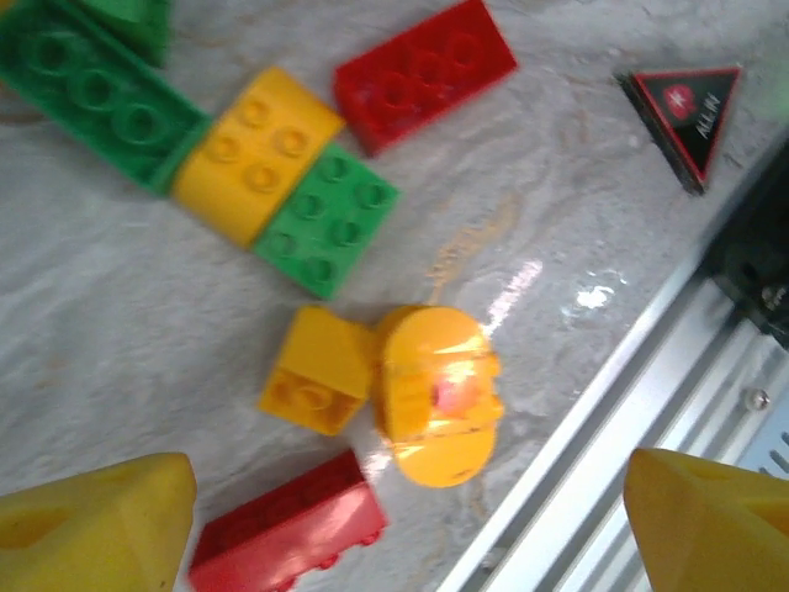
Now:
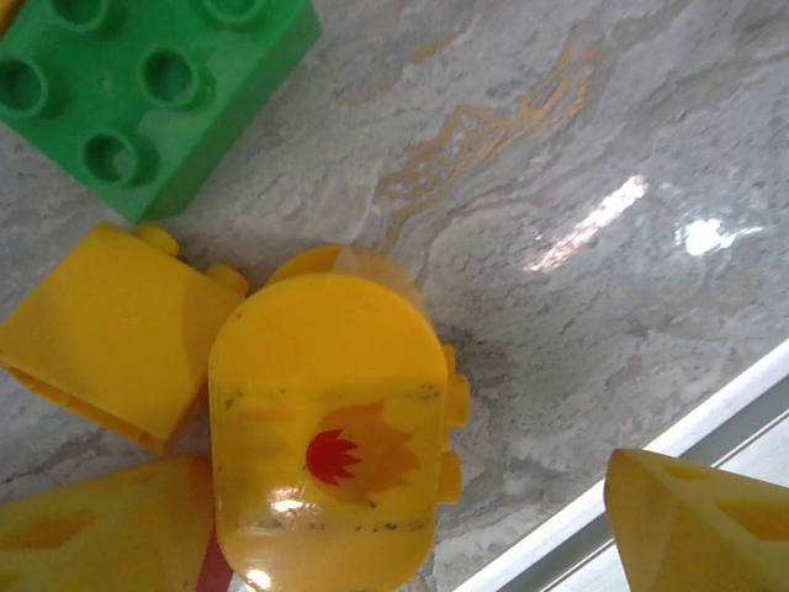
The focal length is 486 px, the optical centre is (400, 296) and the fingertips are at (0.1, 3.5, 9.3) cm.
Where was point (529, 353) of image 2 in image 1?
[511, 349]
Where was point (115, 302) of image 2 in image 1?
[324, 340]
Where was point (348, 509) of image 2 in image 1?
[455, 423]
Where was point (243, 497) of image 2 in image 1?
[406, 424]
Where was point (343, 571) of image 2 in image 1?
[457, 458]
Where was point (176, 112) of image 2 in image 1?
[342, 247]
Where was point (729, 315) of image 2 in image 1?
[605, 313]
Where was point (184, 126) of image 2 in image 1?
[346, 252]
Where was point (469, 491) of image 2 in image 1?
[498, 435]
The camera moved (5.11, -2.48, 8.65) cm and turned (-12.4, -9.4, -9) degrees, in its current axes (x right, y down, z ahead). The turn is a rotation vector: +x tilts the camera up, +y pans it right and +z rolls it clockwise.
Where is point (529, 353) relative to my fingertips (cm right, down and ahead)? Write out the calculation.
Same point in image 1: (511, 349)
Lens distortion: small
With the camera's turn undone = (511, 349) rotated by (12.4, 9.4, 9) degrees = (596, 268)
Parallax in y = 268 - 353 = -85 px
Pixels from centre = 268 - 296 = -28 px
Depth = (focal length * move down - pixels from centre * move ahead) / parallax = (486 * (-2.48) - (-28) * 8.65) / (-85) = (-1205.28 - (-242.2)) / (-85) = -963.08 / (-85) = 11.3 cm
Right of the camera = (x - centre x) * depth / focal length = (529 - 400) * 11.3 / 486 = 3.0 cm
Down from the camera = (y - centre y) * depth / focal length = (353 - 296) * 11.3 / 486 = 1.3 cm
From the fingertips = (right, down, depth) - fingertips = (3.0, 1.3, 11.3) - (0.1, 3.5, 9.3) = (2.9, -2.2, 2.0) cm
Would closing now pinch that exact spot? no
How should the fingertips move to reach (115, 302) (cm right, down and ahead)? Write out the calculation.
Same point in image 1: (324, 340)
Lens distortion: small
With the camera's turn undone = (324, 340) rotated by (12.4, 9.4, 9) degrees = (407, 229)
Parallax in x = 407 - 115 = 292 px
Pixels from centre = 407 - 400 = 7 px
Depth = (focal length * move right - pixels from centre * move ahead) / parallax = (486 * 5.11 - 7 * 8.65) / 292 = (2483.46 - 60.55) / 292 = 2422.91 / 292 = 8.3 cm
Right of the camera = (x - centre x) * depth / focal length = (115 - 400) * 8.3 / 486 = -4.9 cm
Down from the camera = (y - centre y) * depth / focal length = (302 - 296) * 8.3 / 486 = 0.1 cm
From the fingertips = (right, down, depth) - fingertips = (-4.9, 0.1, 8.3) - (0.1, 3.5, 9.3) = (-5.0, -3.4, -1.0) cm
Would closing now pinch that exact spot? no
